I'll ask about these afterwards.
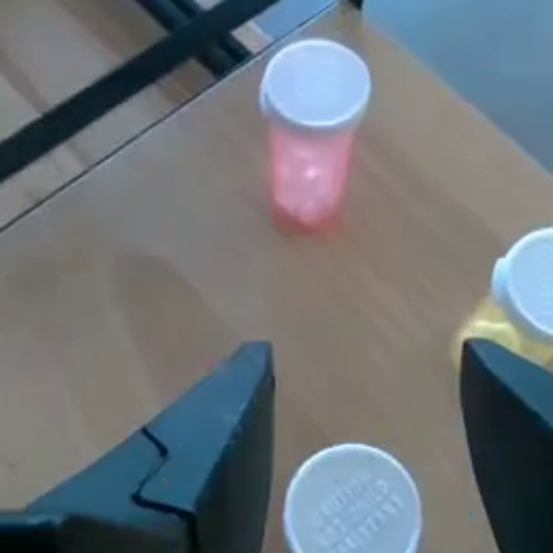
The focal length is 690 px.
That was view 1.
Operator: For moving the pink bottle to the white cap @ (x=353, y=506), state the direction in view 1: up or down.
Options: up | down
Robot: down
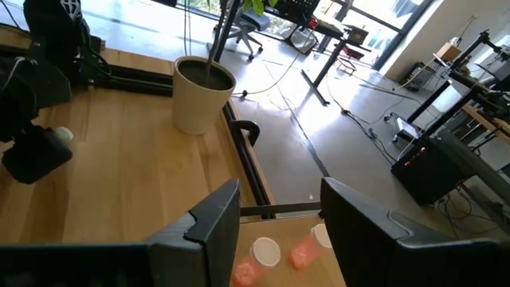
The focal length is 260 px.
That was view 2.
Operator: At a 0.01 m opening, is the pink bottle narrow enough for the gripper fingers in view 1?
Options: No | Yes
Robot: No
